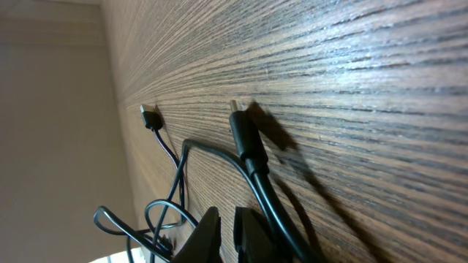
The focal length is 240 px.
Q1. how much do we shift the wrist sideways to center the fingers on the small plug near (151, 117)
Measure in millimetres. Just the number. Positive means left.
A1. +68

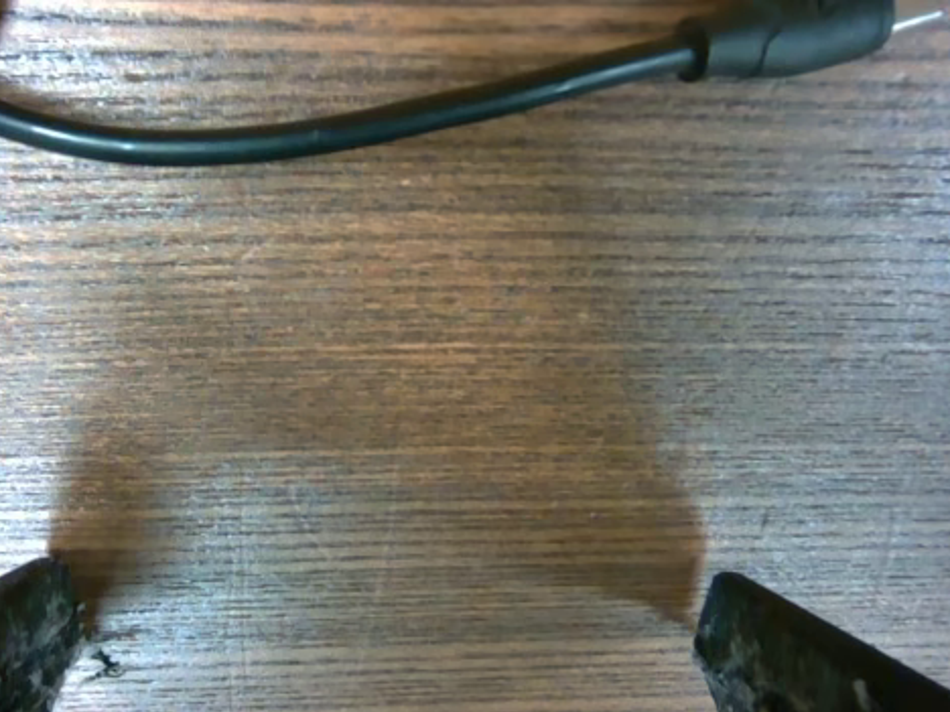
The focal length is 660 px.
Q2. how much do we shift the wrist sideways to center the fingers on the plug
Measure in millimetres. Just the number. Use signs: + is left.
A2. -40

